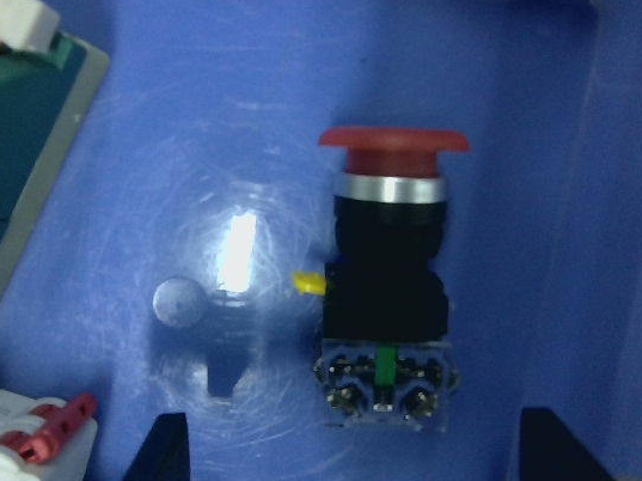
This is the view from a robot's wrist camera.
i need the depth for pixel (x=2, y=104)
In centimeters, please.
roughly 12.5 centimeters
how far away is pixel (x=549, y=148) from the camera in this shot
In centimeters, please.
roughly 16.2 centimeters
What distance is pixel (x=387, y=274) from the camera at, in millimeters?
roughly 143 millimeters
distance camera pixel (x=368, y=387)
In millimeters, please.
roughly 143 millimeters
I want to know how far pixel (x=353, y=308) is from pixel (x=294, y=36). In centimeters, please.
roughly 8.0 centimeters
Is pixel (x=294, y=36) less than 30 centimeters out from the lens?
yes
